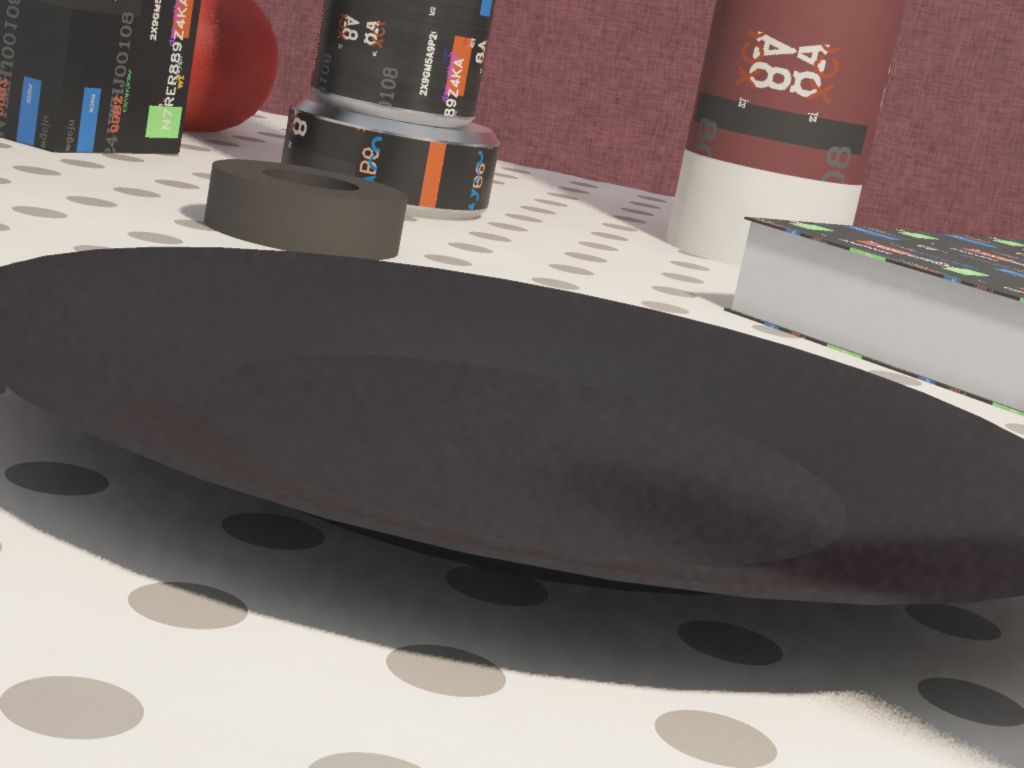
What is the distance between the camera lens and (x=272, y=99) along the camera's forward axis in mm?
3297

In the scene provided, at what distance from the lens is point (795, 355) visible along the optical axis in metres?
0.411

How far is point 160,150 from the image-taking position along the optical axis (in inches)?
26.63

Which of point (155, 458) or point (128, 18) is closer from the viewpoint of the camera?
point (155, 458)

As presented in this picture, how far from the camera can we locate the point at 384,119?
0.628 meters

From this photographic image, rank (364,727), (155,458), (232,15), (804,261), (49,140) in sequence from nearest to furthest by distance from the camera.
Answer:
1. (364,727)
2. (155,458)
3. (804,261)
4. (49,140)
5. (232,15)

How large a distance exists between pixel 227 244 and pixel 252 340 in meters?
0.152

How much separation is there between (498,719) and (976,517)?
133 mm

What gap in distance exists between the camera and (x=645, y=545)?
0.281 m

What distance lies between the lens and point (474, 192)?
651mm

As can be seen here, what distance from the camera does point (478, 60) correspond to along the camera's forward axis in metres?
0.643

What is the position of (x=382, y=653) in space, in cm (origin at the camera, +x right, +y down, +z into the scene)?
(-1.8, 3.7, 22.6)

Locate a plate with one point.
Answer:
[521, 425]

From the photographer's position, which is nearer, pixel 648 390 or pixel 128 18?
pixel 648 390

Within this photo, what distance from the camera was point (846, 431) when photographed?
14.53 inches

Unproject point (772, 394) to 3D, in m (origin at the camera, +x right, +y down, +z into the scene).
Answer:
(0.061, 0.002, 0.390)

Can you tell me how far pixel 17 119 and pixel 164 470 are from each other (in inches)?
15.23

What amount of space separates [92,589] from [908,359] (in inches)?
13.22
